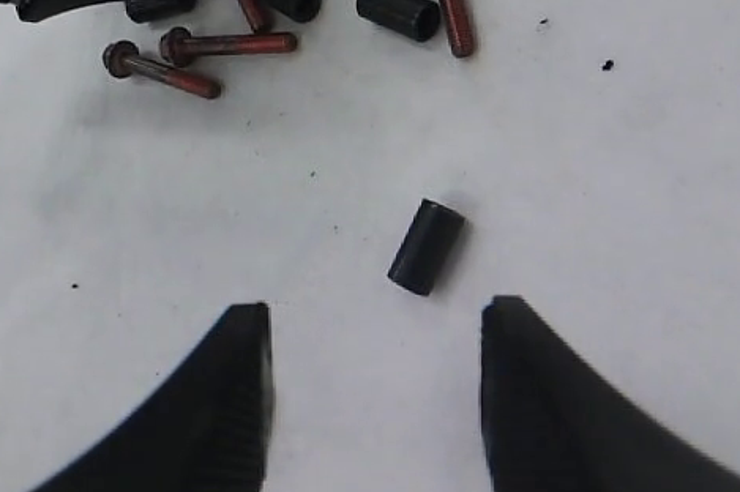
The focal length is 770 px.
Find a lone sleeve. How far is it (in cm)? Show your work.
Pixel: (425, 246)
Edge pixels: (407, 290), (447, 207)
Apparent size = √((447 - 407)² + (290 - 207)²) = 92 px
True size ≈ 3.5 cm
Distance = focal length · true size / apparent size = 770 · 3.5 / 92 = 29.3 cm
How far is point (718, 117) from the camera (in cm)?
26.8
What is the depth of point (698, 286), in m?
0.258
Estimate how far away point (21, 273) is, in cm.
42.3
